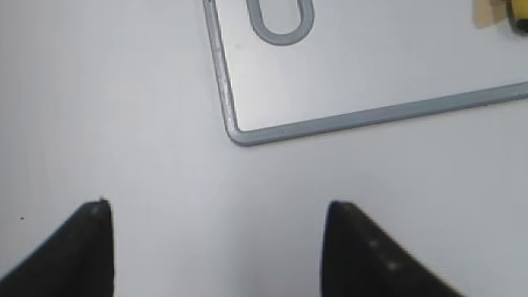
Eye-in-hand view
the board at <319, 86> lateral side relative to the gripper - Right
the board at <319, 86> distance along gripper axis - 9.0 inches
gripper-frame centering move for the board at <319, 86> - Right: 2.6 inches / down: 1.8 inches
